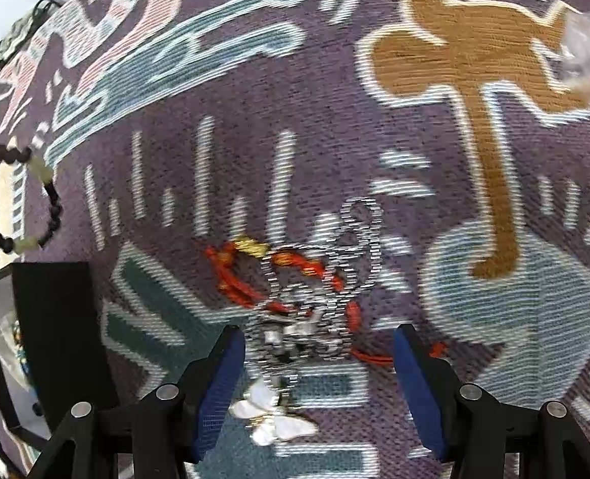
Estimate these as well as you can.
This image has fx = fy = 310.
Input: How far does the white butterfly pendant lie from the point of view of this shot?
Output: 0.127 meters
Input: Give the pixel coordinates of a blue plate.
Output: No blue plate visible
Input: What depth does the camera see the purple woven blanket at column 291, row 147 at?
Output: 0.134 meters
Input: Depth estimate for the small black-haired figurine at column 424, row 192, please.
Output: Not in the image
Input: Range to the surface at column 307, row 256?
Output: 0.129 meters
